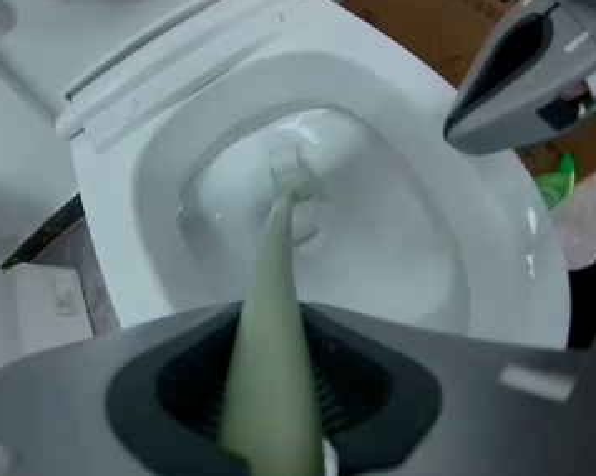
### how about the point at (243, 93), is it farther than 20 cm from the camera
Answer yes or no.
Yes.

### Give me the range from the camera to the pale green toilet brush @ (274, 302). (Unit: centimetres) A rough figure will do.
10 cm, roughly.

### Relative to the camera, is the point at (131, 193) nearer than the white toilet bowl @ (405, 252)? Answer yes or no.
Yes.

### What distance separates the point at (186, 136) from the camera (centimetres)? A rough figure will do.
It's roughly 25 cm from the lens.

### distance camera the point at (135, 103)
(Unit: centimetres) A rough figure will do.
Estimated at 20 cm.

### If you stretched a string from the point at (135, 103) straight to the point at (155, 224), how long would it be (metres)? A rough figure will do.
They're about 0.13 m apart.

